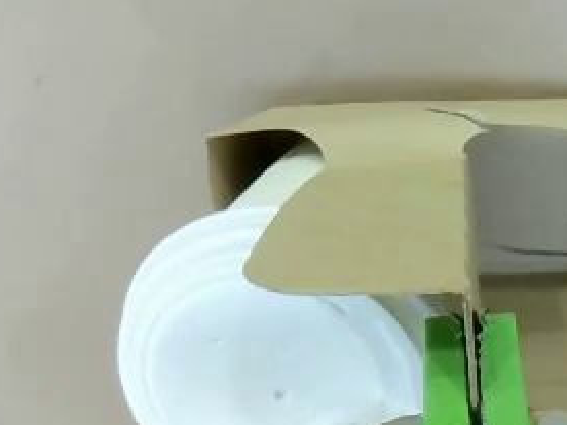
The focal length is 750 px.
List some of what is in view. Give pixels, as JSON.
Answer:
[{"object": "carrier", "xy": [391, 198]}]

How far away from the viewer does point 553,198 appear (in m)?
0.33

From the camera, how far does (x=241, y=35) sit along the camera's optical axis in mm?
346

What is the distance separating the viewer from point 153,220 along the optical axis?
0.38 meters

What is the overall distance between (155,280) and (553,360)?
0.516ft

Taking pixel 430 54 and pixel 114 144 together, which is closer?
pixel 430 54

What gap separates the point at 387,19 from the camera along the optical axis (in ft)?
1.08

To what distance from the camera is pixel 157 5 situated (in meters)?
0.35

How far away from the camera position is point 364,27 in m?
0.33

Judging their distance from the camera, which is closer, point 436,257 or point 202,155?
point 436,257

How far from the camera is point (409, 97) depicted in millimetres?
334

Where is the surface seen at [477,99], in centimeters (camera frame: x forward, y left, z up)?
(32.3, -8.6, 5.1)

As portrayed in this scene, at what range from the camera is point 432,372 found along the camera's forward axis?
0.14 m

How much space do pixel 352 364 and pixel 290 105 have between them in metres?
0.19

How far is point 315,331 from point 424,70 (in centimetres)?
18.9

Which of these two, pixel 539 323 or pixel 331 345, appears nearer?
pixel 331 345

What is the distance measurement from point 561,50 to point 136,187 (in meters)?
0.22

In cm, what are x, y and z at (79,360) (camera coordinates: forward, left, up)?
(40.6, 11.7, -8.2)
